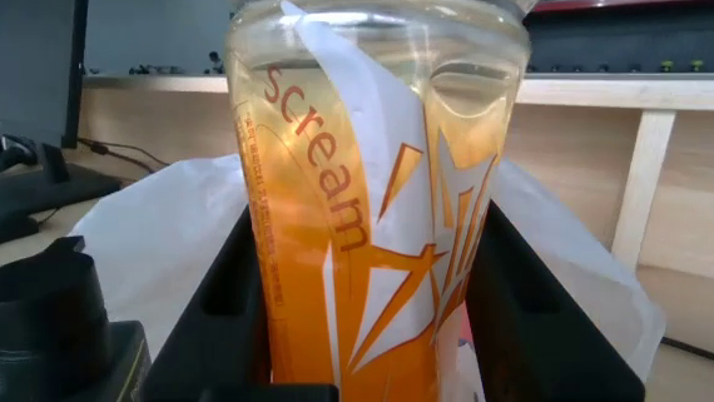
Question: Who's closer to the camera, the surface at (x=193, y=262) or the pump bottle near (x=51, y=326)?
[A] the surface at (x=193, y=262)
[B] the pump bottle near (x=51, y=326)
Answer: B

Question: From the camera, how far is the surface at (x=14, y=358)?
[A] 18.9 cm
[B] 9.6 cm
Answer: B

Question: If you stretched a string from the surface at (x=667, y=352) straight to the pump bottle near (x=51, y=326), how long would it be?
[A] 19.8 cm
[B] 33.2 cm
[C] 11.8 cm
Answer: B

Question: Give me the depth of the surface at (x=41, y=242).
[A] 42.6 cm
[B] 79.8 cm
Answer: A

